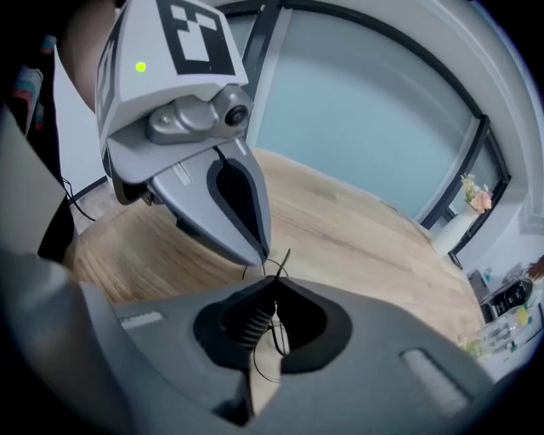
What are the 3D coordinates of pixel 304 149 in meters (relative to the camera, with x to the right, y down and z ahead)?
(0.202, -0.423, 0.767)

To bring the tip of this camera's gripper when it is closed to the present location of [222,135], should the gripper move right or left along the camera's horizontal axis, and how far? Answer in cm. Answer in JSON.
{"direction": "left", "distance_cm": 4.5}

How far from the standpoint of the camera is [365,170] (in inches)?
29.53

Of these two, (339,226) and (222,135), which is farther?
(339,226)

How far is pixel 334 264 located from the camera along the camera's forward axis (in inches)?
6.94

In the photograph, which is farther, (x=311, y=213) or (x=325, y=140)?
(x=325, y=140)

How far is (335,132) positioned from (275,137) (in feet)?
1.263

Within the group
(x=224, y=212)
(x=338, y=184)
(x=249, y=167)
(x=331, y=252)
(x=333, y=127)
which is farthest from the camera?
(x=333, y=127)

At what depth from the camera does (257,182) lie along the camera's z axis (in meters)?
0.141

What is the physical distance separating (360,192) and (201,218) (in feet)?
1.975

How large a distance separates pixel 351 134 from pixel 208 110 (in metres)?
0.899

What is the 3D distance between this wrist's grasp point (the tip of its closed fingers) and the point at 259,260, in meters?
0.024

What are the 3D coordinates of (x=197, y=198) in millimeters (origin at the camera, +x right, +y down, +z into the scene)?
(-64, -14, 99)

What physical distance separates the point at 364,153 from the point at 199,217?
98.6 centimetres

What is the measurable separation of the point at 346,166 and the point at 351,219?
2.142 feet

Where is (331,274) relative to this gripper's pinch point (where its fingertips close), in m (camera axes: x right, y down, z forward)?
(0.088, 0.030, 0.055)

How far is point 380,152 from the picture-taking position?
656 millimetres

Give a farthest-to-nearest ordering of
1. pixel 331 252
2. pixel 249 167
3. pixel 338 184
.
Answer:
pixel 338 184
pixel 331 252
pixel 249 167

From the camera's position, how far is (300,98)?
63.3 cm

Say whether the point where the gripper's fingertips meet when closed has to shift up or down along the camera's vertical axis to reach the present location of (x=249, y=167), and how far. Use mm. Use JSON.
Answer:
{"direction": "up", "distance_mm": 106}

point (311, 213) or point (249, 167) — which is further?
point (311, 213)

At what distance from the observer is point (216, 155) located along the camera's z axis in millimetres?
113

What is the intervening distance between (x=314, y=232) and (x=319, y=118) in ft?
2.652

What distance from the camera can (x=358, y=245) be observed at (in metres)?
0.222

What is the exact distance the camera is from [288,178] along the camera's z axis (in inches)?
14.99

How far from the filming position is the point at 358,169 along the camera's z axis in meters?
0.759

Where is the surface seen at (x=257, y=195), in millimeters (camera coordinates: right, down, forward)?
(-17, -21, 138)
